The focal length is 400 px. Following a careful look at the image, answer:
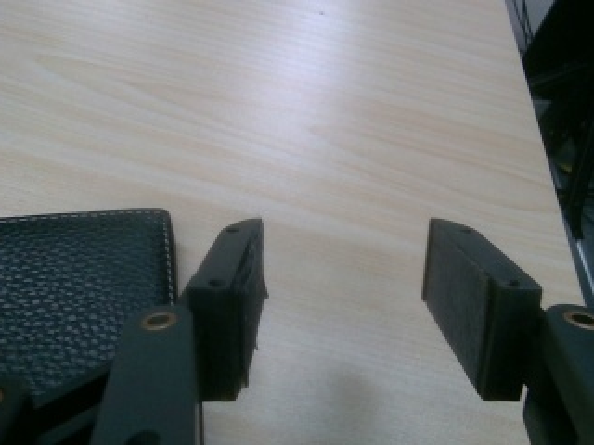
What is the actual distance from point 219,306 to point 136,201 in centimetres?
10.7

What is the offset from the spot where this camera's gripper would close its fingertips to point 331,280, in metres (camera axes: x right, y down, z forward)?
(0.001, 0.015, 0.036)

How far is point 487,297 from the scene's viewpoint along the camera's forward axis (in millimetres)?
71

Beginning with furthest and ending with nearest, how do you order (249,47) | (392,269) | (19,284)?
(249,47) > (392,269) > (19,284)

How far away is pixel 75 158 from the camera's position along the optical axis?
0.566ft

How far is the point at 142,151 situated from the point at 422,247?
0.13m

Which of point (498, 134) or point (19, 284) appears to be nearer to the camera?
point (19, 284)

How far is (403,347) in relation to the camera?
13.4 centimetres

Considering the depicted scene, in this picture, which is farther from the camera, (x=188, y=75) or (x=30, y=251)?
(x=188, y=75)

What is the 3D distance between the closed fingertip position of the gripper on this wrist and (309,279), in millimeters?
40

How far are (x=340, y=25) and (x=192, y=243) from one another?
166 mm

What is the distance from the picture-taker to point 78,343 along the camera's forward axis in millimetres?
117

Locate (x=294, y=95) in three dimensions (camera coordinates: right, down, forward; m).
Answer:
(-0.001, -0.067, 0.211)

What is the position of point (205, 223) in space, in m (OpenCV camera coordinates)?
(-0.036, 0.000, 0.159)

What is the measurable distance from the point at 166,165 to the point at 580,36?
1234mm

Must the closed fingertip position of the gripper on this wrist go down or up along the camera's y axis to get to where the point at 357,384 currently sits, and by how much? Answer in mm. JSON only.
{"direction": "down", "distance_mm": 44}

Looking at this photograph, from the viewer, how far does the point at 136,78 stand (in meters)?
0.21

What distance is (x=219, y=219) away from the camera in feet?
0.53

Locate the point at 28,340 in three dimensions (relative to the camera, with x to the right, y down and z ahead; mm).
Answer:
(-78, 34, 118)

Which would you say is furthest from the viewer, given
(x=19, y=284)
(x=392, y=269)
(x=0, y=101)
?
(x=0, y=101)

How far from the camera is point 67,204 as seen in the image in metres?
0.16

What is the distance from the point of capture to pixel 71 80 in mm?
200

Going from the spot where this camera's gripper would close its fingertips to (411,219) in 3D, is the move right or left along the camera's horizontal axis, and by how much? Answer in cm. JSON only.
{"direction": "right", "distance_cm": 3.7}

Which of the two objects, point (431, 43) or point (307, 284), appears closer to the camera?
point (307, 284)

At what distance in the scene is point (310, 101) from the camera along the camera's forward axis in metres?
0.21

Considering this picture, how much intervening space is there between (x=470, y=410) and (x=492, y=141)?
133 mm
